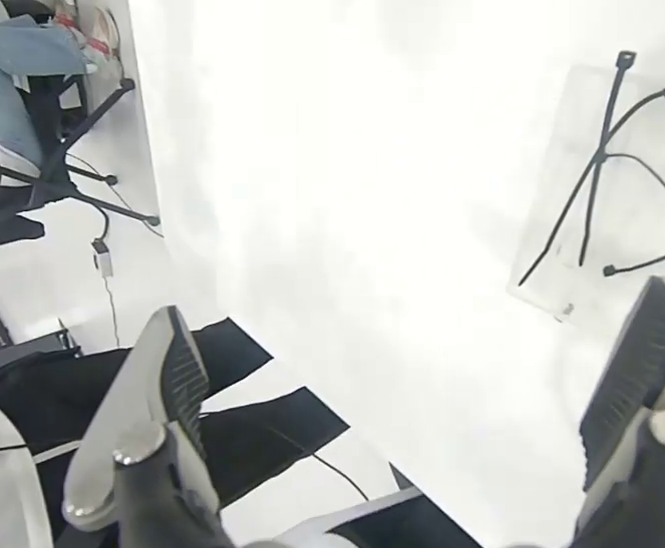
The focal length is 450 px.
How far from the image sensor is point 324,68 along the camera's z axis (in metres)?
0.286

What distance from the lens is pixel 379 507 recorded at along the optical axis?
59.5cm

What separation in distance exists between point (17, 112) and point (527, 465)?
2.309m

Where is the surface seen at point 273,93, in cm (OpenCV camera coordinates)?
(-4.0, -13.0, 33.3)

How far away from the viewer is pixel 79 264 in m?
3.874

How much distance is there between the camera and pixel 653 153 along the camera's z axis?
15.9 centimetres

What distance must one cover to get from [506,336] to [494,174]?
8.8cm

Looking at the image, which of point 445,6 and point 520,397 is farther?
point 520,397

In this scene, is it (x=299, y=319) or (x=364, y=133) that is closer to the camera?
(x=364, y=133)

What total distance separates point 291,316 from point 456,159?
22.7 centimetres

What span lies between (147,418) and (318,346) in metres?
0.296

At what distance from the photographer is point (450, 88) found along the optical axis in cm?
22.0

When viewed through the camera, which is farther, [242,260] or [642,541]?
[242,260]

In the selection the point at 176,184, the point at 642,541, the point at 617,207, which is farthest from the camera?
the point at 176,184

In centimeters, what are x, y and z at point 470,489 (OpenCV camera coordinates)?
(9.6, 14.8, 29.3)

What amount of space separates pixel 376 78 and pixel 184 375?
0.684ft

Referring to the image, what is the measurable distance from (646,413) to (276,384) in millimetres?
1817

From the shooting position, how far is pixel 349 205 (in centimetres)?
30.5

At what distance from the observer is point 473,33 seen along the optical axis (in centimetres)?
20.3

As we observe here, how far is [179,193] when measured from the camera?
511 millimetres

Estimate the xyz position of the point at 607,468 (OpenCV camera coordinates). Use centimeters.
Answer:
(4.8, 3.4, 7.1)

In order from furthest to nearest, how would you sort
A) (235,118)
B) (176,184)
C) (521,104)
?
(176,184), (235,118), (521,104)

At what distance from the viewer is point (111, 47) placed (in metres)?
2.180
